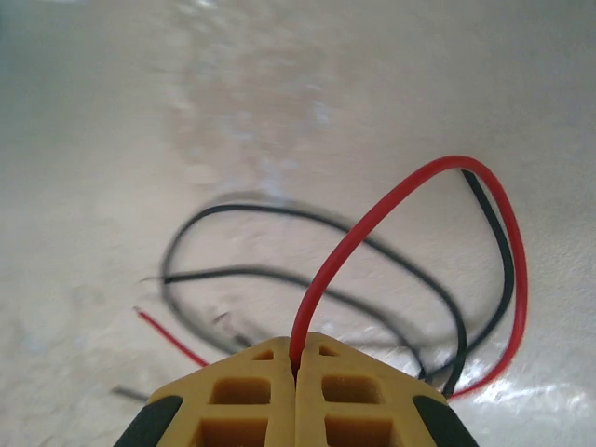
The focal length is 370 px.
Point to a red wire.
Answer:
(372, 209)

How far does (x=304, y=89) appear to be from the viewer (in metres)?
0.158

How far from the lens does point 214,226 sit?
186mm

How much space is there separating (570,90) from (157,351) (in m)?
0.228

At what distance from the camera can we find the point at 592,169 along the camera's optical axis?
12.1 centimetres

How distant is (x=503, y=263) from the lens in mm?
135

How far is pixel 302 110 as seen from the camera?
0.160 metres

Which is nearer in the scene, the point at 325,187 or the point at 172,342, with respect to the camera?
the point at 325,187

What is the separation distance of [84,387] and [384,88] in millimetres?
261

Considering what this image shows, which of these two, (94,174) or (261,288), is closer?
(261,288)

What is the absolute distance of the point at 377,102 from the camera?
14.6cm

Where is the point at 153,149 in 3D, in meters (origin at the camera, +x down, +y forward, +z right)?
(-0.038, 0.196, -0.076)

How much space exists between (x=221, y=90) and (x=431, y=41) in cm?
9.5

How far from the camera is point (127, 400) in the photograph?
22.8 cm

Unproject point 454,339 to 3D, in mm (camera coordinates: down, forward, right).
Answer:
(47, 145, 63)

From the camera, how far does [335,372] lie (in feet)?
0.237

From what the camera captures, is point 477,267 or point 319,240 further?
point 319,240
